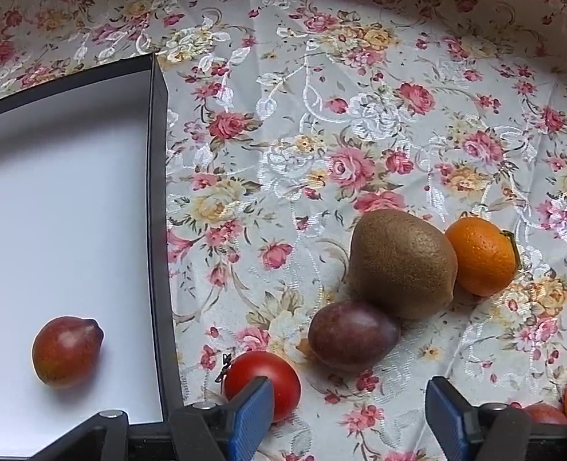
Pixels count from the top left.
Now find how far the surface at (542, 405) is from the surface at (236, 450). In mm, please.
Approximately 169 millimeters.
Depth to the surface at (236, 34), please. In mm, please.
Approximately 297 millimeters.
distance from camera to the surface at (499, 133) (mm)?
Approximately 260 millimeters.
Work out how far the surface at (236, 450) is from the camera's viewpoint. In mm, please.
Approximately 94 millimeters.
